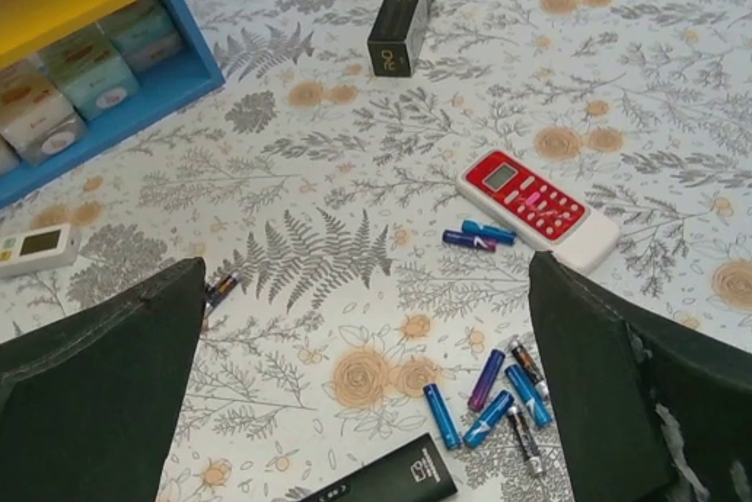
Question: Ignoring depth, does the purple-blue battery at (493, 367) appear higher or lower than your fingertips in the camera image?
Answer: lower

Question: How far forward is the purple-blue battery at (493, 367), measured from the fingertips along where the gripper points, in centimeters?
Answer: 8.2

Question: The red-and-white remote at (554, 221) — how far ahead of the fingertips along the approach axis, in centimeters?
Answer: 18.9

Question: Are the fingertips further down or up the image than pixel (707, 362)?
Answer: up

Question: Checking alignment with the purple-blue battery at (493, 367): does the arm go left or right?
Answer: right

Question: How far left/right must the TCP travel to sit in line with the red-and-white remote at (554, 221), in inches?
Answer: 5.5 right

